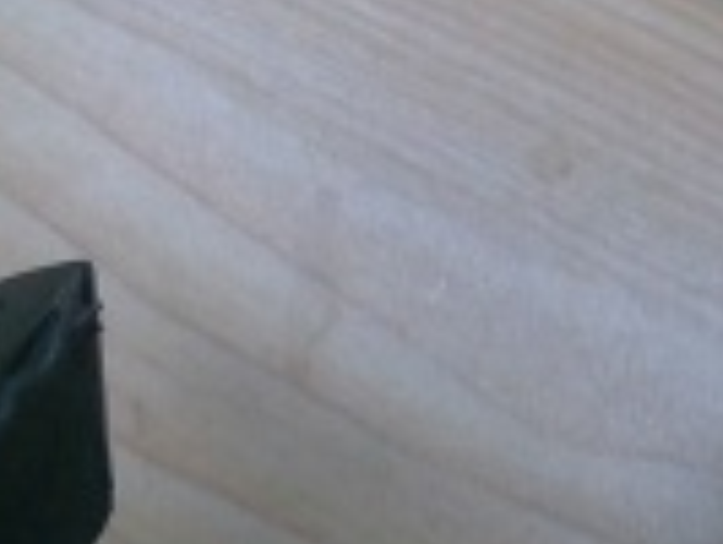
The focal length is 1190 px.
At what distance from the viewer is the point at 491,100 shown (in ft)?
0.447

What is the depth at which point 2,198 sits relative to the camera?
13.4 cm

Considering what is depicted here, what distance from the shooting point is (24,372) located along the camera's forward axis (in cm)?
8.0

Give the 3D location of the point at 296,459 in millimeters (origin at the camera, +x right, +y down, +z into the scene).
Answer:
(-6, 19, 120)

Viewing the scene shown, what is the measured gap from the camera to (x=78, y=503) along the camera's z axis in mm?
87

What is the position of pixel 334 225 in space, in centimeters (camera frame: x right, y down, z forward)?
(-0.3, -0.5, 13.0)

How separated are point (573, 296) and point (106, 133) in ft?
0.184

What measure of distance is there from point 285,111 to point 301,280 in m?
0.022

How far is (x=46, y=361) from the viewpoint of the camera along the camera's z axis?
0.269 feet

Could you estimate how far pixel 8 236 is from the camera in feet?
0.432

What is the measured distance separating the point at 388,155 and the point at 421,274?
15 mm

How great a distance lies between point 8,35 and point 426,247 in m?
0.058

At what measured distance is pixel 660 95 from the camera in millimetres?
136

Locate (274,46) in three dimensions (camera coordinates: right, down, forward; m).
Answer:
(-0.010, -0.027, 0.141)

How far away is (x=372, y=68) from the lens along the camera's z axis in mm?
139

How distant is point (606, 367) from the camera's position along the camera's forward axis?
12.2 centimetres

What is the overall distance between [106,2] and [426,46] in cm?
4.0
